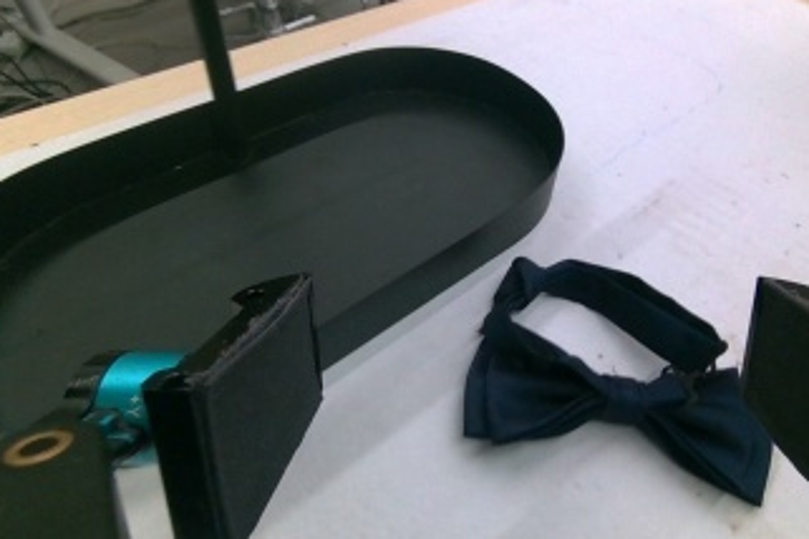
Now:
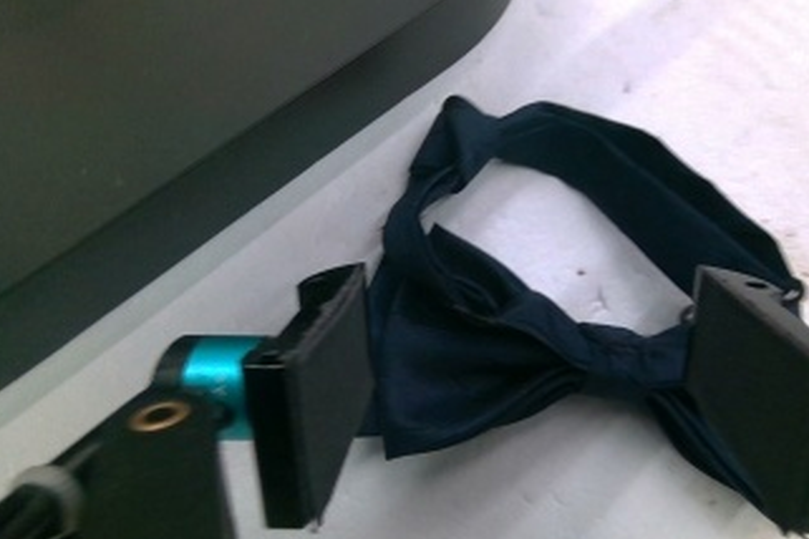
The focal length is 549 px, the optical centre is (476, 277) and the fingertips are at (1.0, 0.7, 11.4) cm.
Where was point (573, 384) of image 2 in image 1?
[599, 405]
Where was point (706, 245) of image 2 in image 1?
[674, 334]
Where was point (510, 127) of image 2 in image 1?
[552, 273]
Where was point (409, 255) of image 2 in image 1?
[501, 334]
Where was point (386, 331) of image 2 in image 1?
[486, 378]
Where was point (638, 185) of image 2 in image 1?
[630, 302]
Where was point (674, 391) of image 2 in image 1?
[669, 415]
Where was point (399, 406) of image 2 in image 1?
[496, 413]
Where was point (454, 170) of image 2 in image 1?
[522, 294]
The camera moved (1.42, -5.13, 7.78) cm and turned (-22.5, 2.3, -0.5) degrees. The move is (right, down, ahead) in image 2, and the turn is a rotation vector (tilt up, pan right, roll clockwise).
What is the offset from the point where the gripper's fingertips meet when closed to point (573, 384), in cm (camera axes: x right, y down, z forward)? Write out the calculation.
In image 1: (599, 405)
Lens distortion: small
Corrected for the turn = (599, 405) rotated by (22.5, -2.3, 0.5) degrees = (574, 187)
Shift in y = 187 - 384 = -197 px
Pixels from centre = 187 - 277 = -90 px
Depth = (focal length · move down - pixels from centre · move ahead) / shift = (549 · (-5.13) - (-90) · 7.78) / (-197) = (-2816.37 - (-700.2)) / (-197) = -2116.17 / (-197) = 10.7 cm
Right of the camera = (x - centre x) · depth / focal length = (573 - 476) · 10.7 / 549 = 1.9 cm
Down from the camera = (y - centre y) · depth / focal length = (384 - 277) · 10.7 / 549 = 2.1 cm
Offset = (right, down, depth) - fingertips = (1.9, 2.1, 10.7) - (1.0, 0.7, 11.4) = (0.9, 1.4, -0.7) cm
Would closing now pinch that exact spot? maybe
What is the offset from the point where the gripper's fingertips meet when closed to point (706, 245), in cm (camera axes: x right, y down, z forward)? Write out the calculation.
In image 1: (674, 334)
Lens distortion: small
Corrected for the turn = (674, 334) rotated by (22.5, -2.3, 0.5) degrees = (656, 116)
Shift in y = 116 - 245 = -129 px
Pixels from centre = 116 - 277 = -161 px
Depth = (focal length · move down - pixels from centre · move ahead) / shift = (549 · (-5.13) - (-161) · 7.78) / (-129) = (-2816.37 - (-1252.58)) / (-129) = -1563.79 / (-129) = 12.1 cm
Right of the camera = (x - centre x) · depth / focal length = (706 - 476) · 12.1 / 549 = 5.1 cm
Down from the camera = (y - centre y) · depth / focal length = (245 - 277) · 12.1 / 549 = -0.7 cm
Offset = (right, down, depth) - fingertips = (5.1, -0.7, 12.1) - (1.0, 0.7, 11.4) = (4.1, -1.4, 0.7) cm
Would closing now pinch that exact spot? maybe
